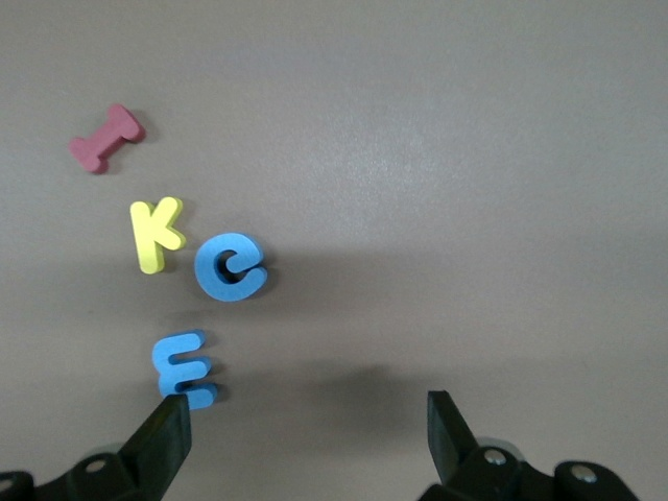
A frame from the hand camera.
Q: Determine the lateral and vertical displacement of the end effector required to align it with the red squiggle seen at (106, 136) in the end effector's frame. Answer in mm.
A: The in-plane displacement from the gripper axis to the red squiggle seen at (106, 136) amounts to 92 millimeters left and 109 millimeters up.
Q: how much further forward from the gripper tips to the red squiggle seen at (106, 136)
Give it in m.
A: The red squiggle seen at (106, 136) lies ahead of the gripper tips, along the gripper axis, by 0.029 meters.
